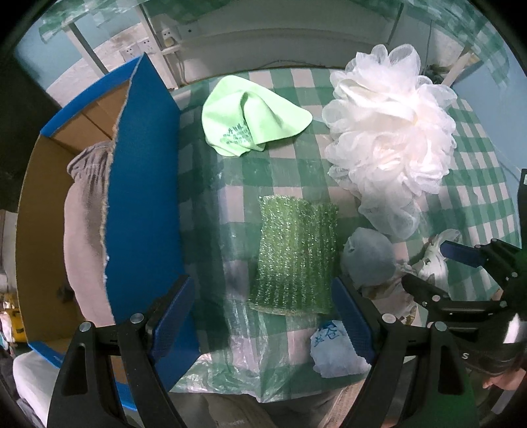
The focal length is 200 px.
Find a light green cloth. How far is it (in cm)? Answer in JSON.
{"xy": [242, 116], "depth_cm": 18.0}
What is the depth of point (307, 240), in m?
0.182
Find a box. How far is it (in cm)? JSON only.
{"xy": [130, 107], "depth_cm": 11.7}
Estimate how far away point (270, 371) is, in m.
0.153
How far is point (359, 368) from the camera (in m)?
0.121
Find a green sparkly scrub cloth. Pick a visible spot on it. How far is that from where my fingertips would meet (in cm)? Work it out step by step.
Where the fingertips would meet: pixel (262, 274), depth: about 13.1 cm
Green sparkly scrub cloth: pixel (297, 254), depth: about 17.8 cm
Ahead = object depth - fingertip depth = 17.8 - 13.1 = 4.7 cm
Right of the fingertips: about 3.1 cm
Down from the fingertips: about -0.5 cm
Distance = sqrt(ahead^2 + right^2 + down^2) = sqrt(4.7^2 + 3.1^2 + (-0.5)^2) = 5.7 cm
